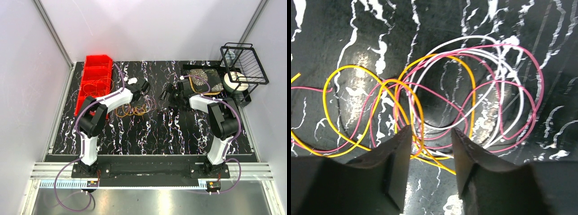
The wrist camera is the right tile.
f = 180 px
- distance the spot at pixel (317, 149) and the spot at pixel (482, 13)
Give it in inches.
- approximately 8.3 inches
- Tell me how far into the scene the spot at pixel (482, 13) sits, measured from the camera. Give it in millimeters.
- approximately 152 millimeters
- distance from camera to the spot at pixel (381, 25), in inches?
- approximately 5.8 inches
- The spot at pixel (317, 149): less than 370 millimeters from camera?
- yes
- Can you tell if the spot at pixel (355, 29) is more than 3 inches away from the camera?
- yes
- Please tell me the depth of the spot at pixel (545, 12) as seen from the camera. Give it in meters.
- approximately 0.157 meters
